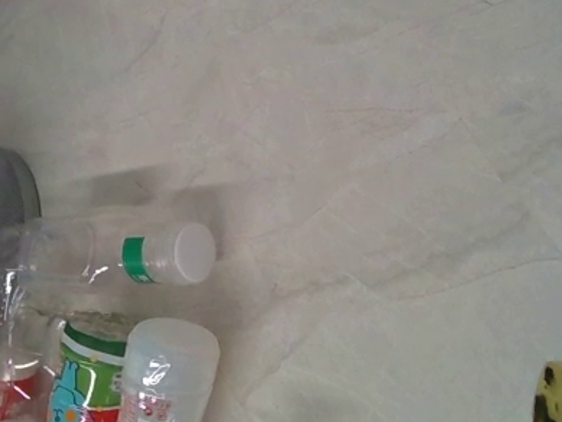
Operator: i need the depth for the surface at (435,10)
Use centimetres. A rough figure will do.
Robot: Roughly 32 cm
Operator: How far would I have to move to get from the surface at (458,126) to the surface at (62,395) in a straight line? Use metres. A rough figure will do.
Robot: Roughly 0.29 m
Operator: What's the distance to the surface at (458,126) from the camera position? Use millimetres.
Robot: Roughly 301 mm
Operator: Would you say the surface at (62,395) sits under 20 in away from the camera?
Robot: Yes
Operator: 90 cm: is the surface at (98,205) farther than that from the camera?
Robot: No
